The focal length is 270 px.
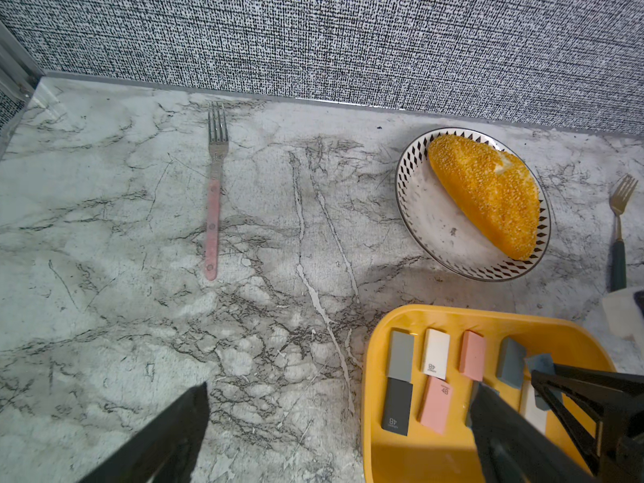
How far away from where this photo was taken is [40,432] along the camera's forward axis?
0.791ft

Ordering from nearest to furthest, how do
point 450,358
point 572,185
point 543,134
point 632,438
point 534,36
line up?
point 632,438 → point 450,358 → point 534,36 → point 572,185 → point 543,134

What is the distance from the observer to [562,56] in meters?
0.369

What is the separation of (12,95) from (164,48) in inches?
7.95

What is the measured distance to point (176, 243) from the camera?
0.311 m

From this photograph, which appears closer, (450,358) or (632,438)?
(632,438)

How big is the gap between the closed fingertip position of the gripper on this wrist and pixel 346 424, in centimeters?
20.4

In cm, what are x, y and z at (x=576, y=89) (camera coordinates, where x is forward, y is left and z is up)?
(40.5, -39.6, 22.2)

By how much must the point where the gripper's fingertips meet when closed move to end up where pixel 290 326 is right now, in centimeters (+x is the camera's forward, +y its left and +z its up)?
(19.5, 3.8, -3.3)

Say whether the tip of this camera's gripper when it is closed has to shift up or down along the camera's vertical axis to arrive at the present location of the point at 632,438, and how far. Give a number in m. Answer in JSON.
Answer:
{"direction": "down", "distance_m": 0.058}

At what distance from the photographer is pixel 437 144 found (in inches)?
12.96

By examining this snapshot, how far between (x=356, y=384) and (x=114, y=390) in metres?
0.228

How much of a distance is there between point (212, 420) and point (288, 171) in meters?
0.270

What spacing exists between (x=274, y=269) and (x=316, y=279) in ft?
0.161

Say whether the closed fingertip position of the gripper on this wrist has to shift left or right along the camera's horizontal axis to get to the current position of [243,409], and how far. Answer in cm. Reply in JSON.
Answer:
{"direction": "left", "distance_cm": 7.9}

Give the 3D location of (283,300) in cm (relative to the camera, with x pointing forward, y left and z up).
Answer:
(29.9, 4.1, -6.1)

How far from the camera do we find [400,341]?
281 millimetres

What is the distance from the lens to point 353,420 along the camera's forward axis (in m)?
0.262

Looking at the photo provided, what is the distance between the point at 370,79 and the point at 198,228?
31.5cm

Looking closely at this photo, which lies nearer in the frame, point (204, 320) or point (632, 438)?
point (632, 438)

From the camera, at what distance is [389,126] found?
399mm

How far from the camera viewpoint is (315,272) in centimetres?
31.2

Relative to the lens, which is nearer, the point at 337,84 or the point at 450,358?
the point at 450,358

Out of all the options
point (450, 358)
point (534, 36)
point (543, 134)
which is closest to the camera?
point (450, 358)

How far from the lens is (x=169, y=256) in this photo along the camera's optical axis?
30.5 centimetres

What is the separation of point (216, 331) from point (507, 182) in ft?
1.128

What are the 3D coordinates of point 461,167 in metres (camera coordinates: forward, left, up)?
(0.303, -0.160, 0.079)
